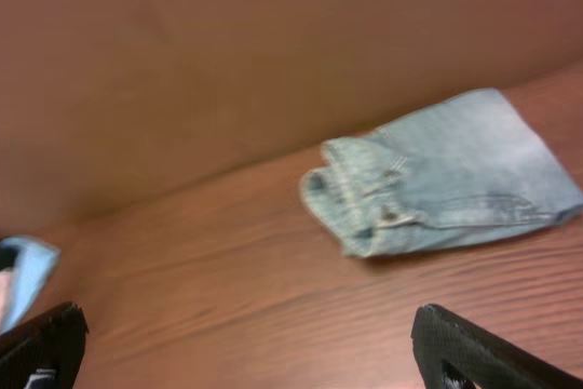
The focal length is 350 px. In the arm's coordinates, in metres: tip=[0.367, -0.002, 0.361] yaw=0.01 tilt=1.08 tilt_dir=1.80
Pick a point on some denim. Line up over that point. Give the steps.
Denim: at (451, 179)
Spot straight below the gripper: below the image
Gap right in the image ≈ 0.136 m
Gap up in the image ≈ 0.232 m
Image right, in the arm's axes = (cos(yaw), sin(yaw)) = (cos(0.01), sin(0.01)) = (1.000, 0.010)
Image up, in the arm's axes = (-sin(yaw), cos(yaw)) = (-0.010, 1.000)
Move = gap right * image right + gap up * image up = 0.136 * (1.000, 0.010) + 0.232 * (-0.010, 1.000) = (0.134, 0.233) m
Target = tip + move = (0.367, -0.002) + (0.134, 0.233) = (0.501, 0.231) m
Length of the move = sqrt(0.134^2 + 0.233^2) = 0.269 m
Lined up to begin with (within 0.02 m)? 0.269 >= 0.02, so no
